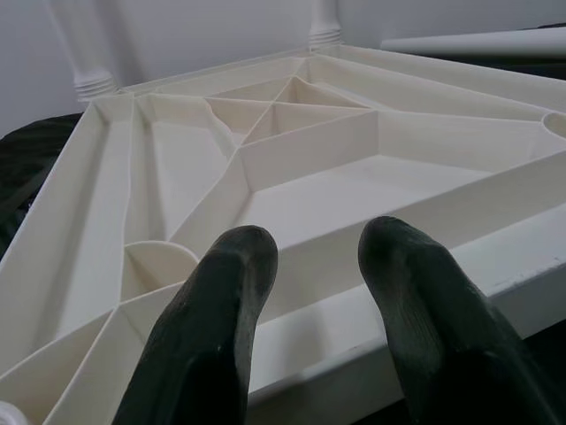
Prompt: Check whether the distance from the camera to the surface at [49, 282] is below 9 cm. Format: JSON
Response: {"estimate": false}

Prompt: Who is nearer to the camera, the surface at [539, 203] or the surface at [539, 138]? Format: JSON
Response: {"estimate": "surface at [539, 203]"}

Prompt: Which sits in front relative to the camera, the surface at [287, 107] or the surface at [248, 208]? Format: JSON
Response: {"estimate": "surface at [248, 208]"}

